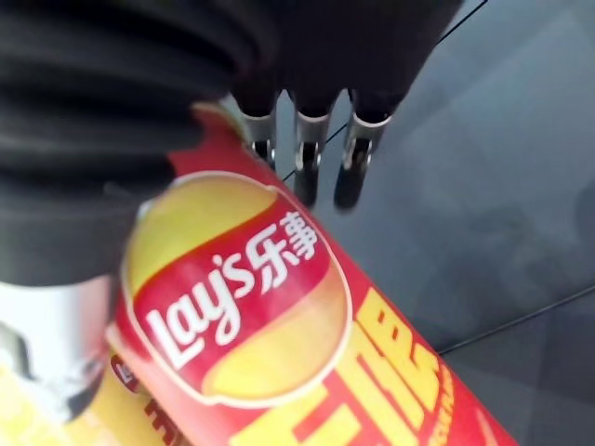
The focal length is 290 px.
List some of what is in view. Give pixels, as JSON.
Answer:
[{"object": "red chip can", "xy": [280, 317]}]

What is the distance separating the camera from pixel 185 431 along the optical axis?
73 millimetres

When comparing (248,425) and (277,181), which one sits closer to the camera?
(248,425)

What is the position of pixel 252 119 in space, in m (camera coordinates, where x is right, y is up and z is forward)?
(-0.011, 0.043, 0.107)

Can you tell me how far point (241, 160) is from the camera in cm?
8.2

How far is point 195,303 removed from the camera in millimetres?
66

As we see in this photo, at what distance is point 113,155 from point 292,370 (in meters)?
0.055

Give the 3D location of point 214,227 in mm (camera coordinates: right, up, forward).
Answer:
(-17, 2, 70)

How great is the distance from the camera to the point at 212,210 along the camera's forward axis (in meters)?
0.071

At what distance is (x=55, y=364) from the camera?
65 mm

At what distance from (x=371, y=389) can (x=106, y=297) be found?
0.209 feet

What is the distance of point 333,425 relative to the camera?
0.064m

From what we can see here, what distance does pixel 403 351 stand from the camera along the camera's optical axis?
0.077 meters

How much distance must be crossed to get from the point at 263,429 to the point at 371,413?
2.4 centimetres

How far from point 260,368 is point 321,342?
1.5 cm

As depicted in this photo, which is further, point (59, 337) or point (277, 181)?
point (277, 181)

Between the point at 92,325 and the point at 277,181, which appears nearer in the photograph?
the point at 92,325

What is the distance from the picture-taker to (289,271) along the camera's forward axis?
0.237ft
